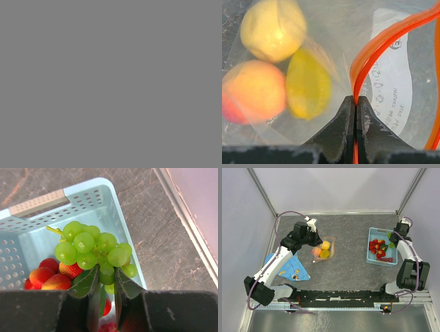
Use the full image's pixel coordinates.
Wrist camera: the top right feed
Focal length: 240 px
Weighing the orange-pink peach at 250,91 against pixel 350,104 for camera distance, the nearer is pixel 350,104.
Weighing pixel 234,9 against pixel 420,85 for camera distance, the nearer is pixel 234,9.
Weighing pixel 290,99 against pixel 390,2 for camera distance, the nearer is pixel 290,99.
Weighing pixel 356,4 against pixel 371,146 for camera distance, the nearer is pixel 371,146.
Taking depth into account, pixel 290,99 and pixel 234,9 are 147 millimeters apart.
